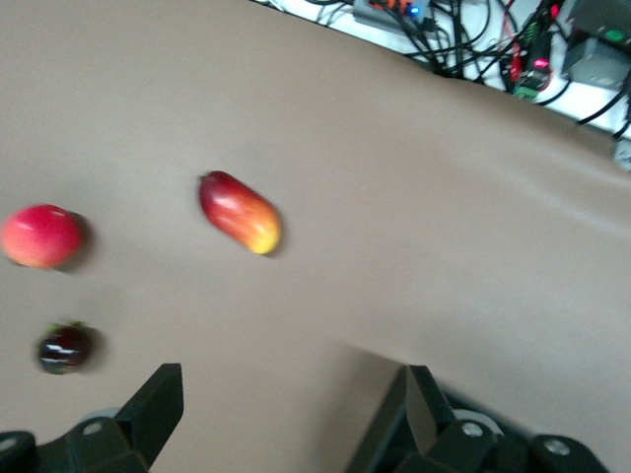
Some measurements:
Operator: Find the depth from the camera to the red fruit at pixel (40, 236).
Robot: 0.449 m
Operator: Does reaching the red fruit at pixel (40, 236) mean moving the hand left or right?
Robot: left
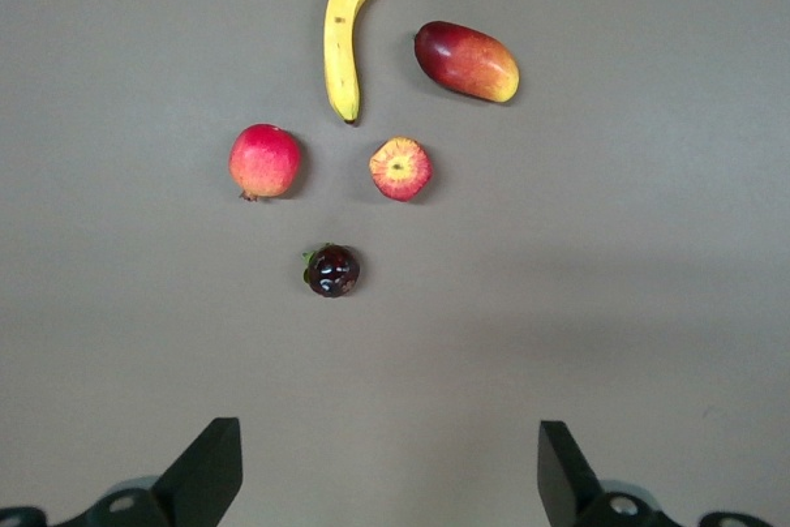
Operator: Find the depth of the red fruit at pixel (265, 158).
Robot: 0.533 m
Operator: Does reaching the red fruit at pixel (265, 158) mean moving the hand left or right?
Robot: left
